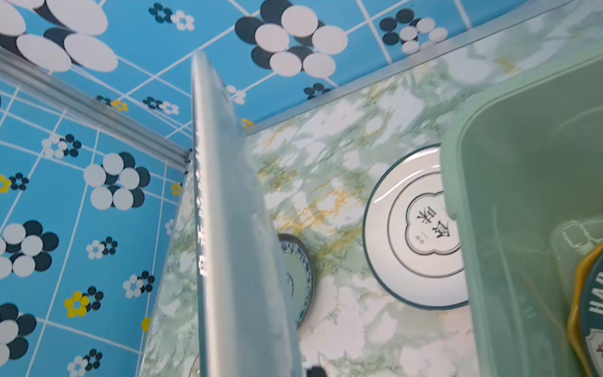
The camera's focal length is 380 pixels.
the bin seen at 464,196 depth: 24.5cm
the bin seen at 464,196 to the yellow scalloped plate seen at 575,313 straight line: 16.1cm
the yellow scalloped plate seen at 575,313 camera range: 31.8cm
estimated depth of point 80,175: 77.7cm
